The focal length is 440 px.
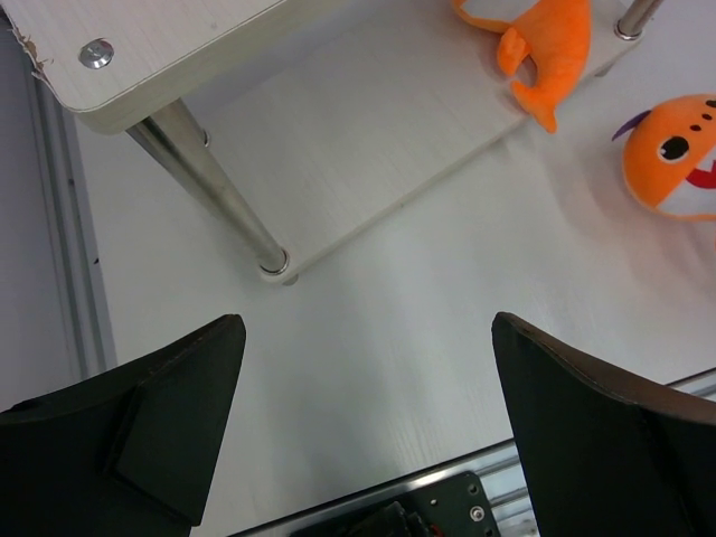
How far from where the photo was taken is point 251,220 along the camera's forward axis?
30.3cm

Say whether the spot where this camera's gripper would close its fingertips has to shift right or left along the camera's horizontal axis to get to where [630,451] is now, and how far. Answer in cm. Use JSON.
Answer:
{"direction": "right", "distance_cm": 4.2}

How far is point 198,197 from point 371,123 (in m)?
0.261

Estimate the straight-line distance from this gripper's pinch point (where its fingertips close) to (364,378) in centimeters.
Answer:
32.3

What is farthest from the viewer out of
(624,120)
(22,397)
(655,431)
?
(624,120)

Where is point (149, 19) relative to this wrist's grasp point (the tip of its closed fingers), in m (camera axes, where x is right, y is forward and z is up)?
(-0.076, 0.002, 0.107)

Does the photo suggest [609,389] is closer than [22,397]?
Yes

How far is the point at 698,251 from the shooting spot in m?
0.481

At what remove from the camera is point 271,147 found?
45.1cm

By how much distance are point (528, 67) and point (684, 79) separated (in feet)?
0.776

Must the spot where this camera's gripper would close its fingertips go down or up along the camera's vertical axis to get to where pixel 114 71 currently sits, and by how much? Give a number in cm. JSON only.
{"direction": "up", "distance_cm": 8.6}

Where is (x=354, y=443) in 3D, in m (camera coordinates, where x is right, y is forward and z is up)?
(-0.010, 0.443, -0.177)

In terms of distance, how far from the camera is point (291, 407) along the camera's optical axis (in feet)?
1.488

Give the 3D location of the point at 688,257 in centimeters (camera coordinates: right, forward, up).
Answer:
(36.0, 47.9, 1.3)

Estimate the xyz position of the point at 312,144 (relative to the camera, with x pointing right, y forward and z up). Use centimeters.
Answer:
(-5.3, 45.1, 12.8)

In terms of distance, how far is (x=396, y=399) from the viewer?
1.483ft

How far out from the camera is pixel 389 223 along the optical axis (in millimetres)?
497

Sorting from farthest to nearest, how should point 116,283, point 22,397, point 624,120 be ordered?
point 624,120 → point 116,283 → point 22,397

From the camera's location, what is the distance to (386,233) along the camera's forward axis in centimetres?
49.5

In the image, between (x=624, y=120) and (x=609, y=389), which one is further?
(x=624, y=120)

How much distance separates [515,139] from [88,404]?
0.530 m

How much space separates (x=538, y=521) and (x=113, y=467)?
10.0 centimetres

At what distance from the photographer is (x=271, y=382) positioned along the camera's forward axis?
1.509 ft

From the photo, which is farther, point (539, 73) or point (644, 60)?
point (644, 60)

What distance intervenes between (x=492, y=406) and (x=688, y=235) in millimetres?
295

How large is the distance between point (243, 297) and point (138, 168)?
210 mm

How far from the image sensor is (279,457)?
442 millimetres
